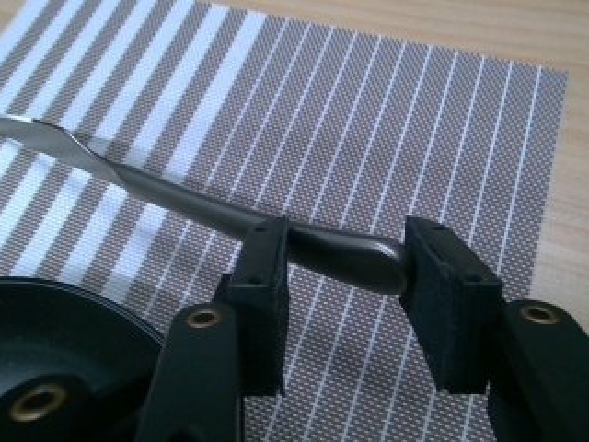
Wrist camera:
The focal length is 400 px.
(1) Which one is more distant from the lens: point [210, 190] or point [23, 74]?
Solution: point [23, 74]
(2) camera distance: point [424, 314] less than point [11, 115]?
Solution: yes
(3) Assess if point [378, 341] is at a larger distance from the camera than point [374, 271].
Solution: yes
